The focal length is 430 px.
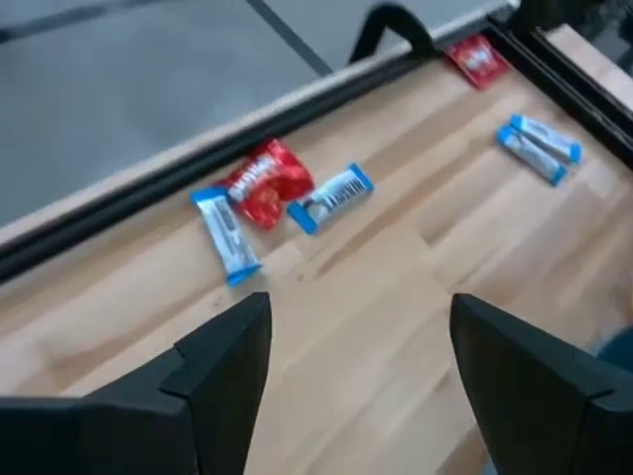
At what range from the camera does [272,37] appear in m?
1.84

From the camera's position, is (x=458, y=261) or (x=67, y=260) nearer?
(x=67, y=260)

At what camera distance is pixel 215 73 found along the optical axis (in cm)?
166.1

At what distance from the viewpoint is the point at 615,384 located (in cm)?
6.1

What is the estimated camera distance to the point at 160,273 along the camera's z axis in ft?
1.17

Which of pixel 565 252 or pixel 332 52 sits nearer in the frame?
pixel 565 252

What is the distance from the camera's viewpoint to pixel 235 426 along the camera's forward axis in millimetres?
78

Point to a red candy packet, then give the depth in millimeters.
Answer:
(269, 185), 396 millimeters

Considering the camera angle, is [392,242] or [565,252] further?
[565,252]

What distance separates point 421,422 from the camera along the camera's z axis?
0.35 m

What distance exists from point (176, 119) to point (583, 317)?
55.63 inches

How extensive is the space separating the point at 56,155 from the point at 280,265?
1265 mm

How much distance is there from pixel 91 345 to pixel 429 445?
0.900ft

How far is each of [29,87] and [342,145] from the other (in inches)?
56.92

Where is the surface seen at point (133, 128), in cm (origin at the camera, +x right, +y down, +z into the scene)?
(-61.4, -36.6, 145.1)

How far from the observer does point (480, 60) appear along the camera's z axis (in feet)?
1.90

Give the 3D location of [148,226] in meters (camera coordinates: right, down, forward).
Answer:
(-0.145, -0.010, 0.373)

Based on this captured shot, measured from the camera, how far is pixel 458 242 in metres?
0.44
